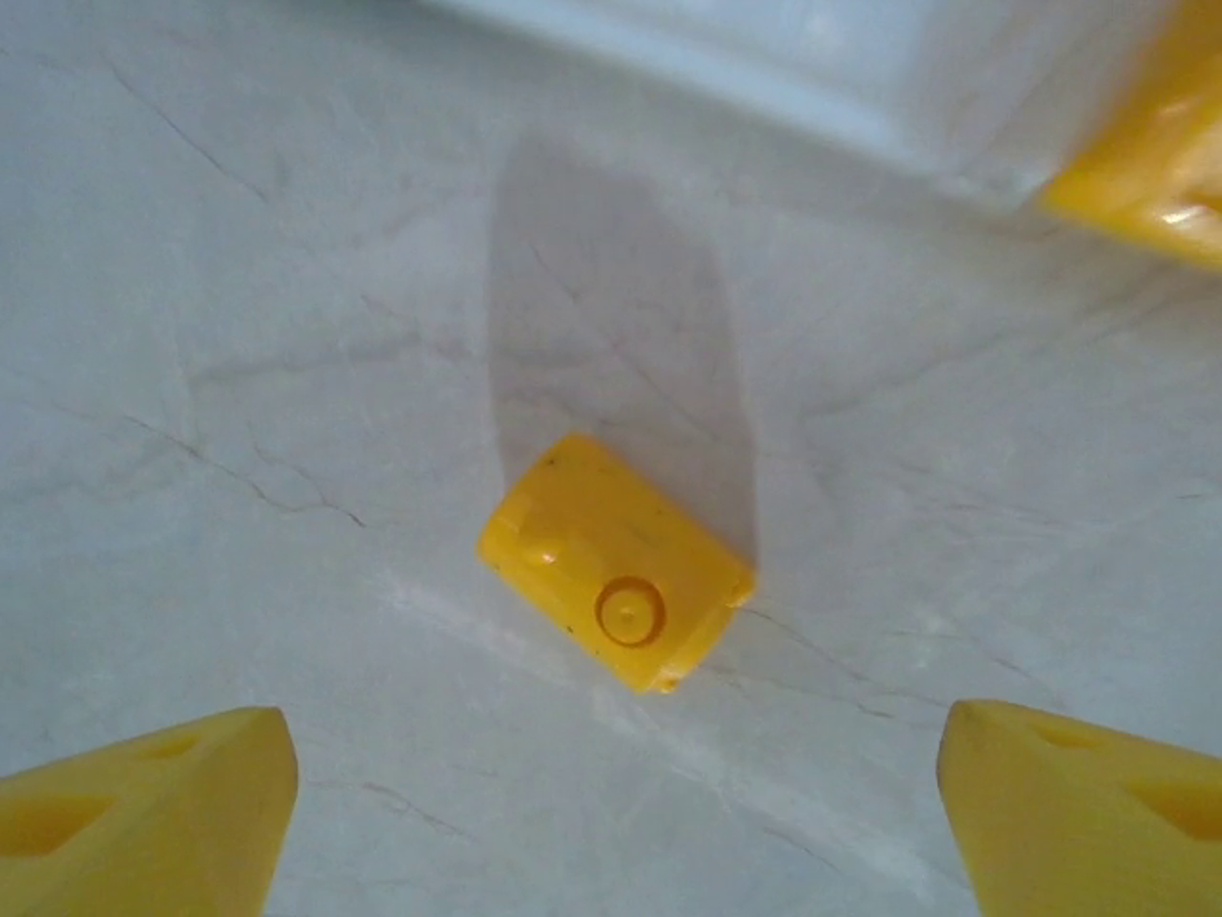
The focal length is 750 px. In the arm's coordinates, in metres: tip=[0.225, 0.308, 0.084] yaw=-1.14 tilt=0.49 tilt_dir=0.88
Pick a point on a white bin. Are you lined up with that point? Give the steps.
White bin: pixel (764, 58)
Spot straight below the gripper: (668, 649)
Offset right in the image ~ 0.019 m
Offset up in the image ~ 0.099 m
Image right, in the arm's axes = (cos(yaw), sin(yaw)) = (cos(-1.14), sin(-1.14)) = (0.418, -0.909)
Image up, in the arm's axes = (-sin(yaw), cos(yaw)) = (0.909, 0.418)
Move = offset right * image right + offset up * image up = 0.019 * (0.418, -0.909) + 0.099 * (0.909, 0.418) = (0.098, 0.024) m
New position = tip + move = (0.225, 0.308) + (0.098, 0.024) = (0.323, 0.332) m
Distance to move = sqrt(0.098**2 + 0.024**2) = 0.101 m
Lined up (within 0.02 m)? 0.101 >= 0.02, so no
